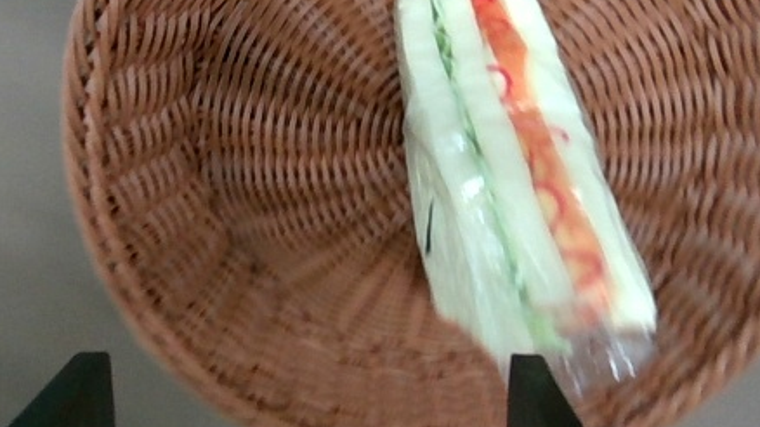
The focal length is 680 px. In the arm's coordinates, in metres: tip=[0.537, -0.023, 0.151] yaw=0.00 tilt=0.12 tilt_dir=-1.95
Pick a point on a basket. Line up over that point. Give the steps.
Basket: pixel (235, 113)
Going straight down, the gripper lands at: (349, 184)
Error right in the picture ≈ -0.048 m
Error up in the picture ≈ 0.032 m
Picture right, in the arm's axes = (cos(yaw), sin(yaw)) = (cos(0.00), sin(0.00)) = (1.000, 0.000)
Picture up, in the arm's axes = (-sin(yaw), cos(yaw)) = (0.000, 1.000)
Move = error right * picture right + error up * picture up = -0.048 * (1.000, 0.000) + 0.032 * (0.000, 1.000) = (-0.048, 0.032) m
Goal = tip + move = (0.537, -0.023) + (-0.048, 0.032) = (0.489, 0.009) m
Distance to move = sqrt((-0.048)^2 + 0.032^2) = 0.058 m
Lined up already (within 0.02 m)? 0.058 >= 0.02, so no
